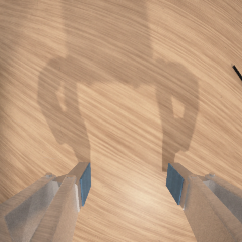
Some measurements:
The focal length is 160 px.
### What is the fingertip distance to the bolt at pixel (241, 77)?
15.7 cm

